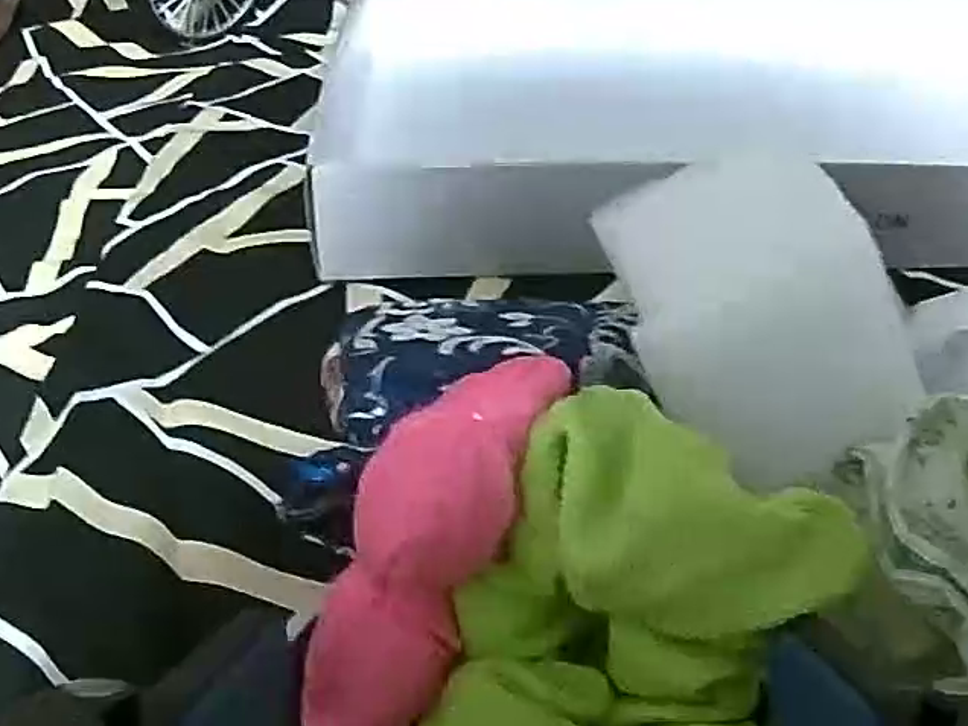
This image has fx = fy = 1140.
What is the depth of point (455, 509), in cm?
15.9
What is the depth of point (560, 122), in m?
0.412
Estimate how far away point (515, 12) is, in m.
0.493
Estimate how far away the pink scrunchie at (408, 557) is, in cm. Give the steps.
Physical size ≈ 2.0 cm
Edges: (351, 523), (477, 575)
Size in pixels = √((477 - 351)² + (575 - 523)²) = 136 px
Depth = focal length × physical size / size in pixels = 1140 × 2.0 / 136 = 16.8 cm
